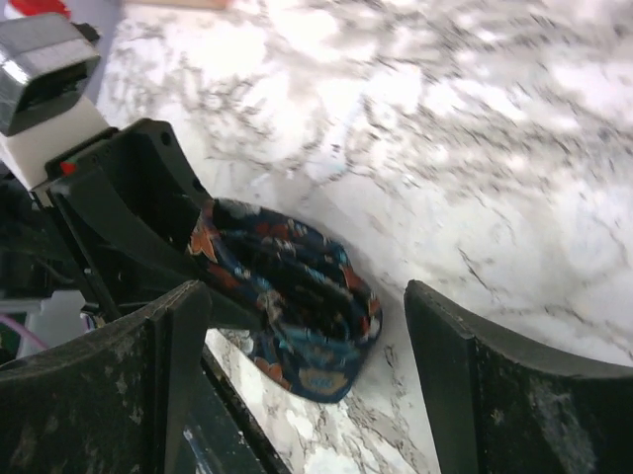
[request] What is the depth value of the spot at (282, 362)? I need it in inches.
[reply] 8.1in.
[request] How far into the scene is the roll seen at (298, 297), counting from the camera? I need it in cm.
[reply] 22.0cm.
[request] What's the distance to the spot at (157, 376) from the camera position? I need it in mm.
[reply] 102mm.
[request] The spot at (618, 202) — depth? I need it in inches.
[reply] 6.2in.
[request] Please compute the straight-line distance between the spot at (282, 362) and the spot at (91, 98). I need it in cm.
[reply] 63.8cm.
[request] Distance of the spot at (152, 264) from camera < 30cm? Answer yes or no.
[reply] Yes.
